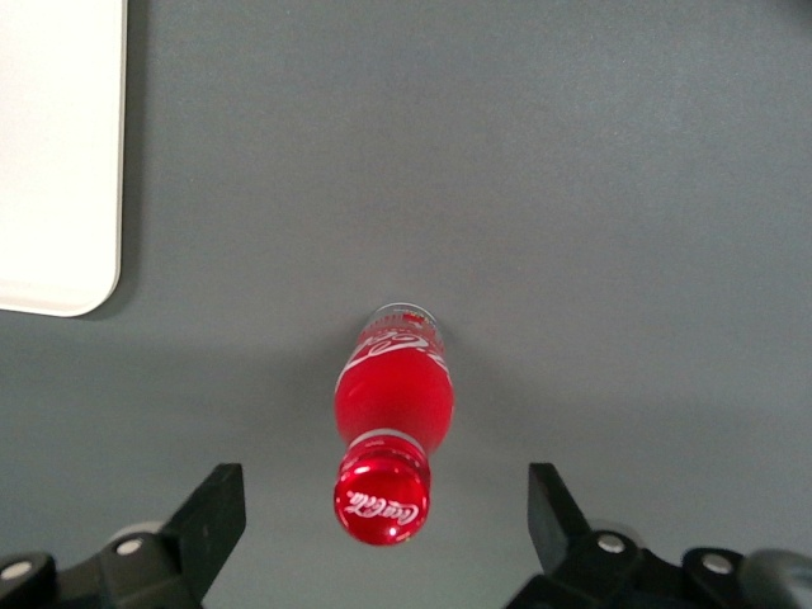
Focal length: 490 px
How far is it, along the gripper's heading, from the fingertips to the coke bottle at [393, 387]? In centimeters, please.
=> About 3.5 cm along the axis.
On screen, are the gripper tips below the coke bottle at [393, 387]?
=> Yes.
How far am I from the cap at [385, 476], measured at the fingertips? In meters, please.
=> It's 0.015 m.
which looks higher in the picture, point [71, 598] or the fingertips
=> In the picture, the fingertips appear higher than point [71, 598].
